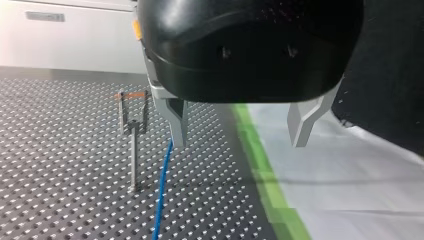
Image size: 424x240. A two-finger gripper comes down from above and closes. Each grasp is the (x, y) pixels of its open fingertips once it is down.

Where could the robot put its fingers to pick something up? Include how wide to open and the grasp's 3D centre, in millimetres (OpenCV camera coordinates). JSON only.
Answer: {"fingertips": [[110, 113], [154, 112]], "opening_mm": 54, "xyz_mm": [-104, -21, 384]}

